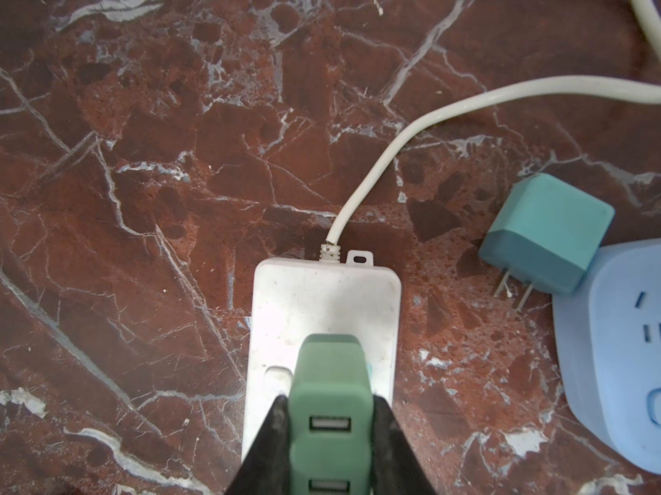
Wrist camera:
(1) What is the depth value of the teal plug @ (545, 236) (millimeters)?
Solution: 137
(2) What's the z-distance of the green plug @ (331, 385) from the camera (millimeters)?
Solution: 79
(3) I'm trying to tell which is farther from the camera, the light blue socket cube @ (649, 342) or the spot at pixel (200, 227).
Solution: spot at pixel (200, 227)
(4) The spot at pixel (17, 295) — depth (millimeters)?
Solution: 205
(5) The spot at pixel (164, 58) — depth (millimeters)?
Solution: 192
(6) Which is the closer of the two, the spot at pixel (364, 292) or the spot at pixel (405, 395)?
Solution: spot at pixel (364, 292)
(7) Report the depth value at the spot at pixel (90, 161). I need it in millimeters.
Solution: 198
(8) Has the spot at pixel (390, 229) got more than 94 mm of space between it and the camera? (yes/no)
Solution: yes
